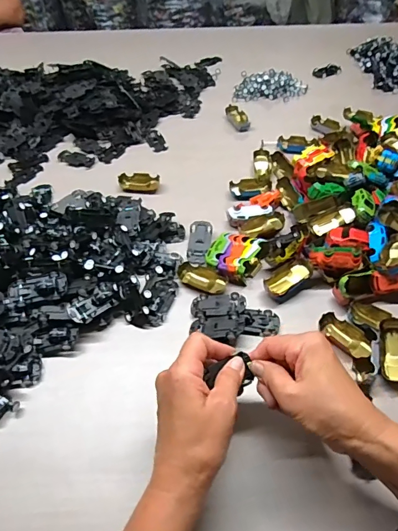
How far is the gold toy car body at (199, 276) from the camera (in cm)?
51.9
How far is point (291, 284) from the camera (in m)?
0.500
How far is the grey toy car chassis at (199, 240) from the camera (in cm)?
55.6
